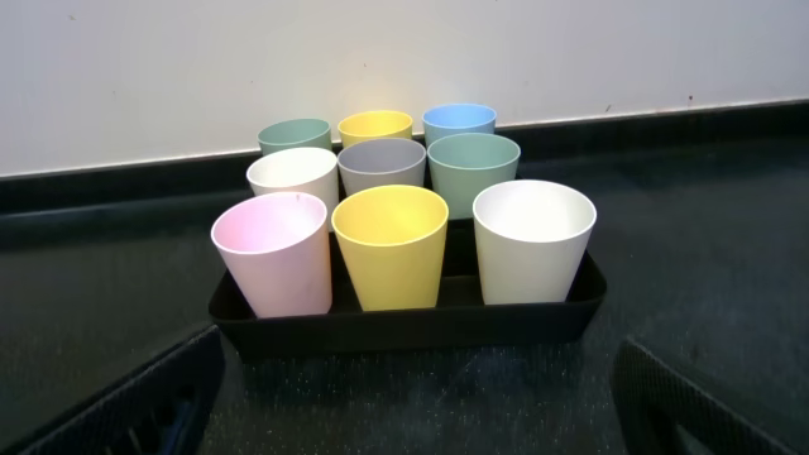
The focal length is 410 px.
### How far does the pink cup seen at (268, 233) lie from the point of view of this shot?
A: 31.2 cm
B: 54.2 cm
A

### Can you estimate how wide the white cup seen at (535, 215) actually is?
A: 13.3 cm
B: 6.5 cm
B

### Checking: how far is the black tray seen at (464, 322) from my camera right now?
A: 38.5 cm
B: 26.7 cm
B

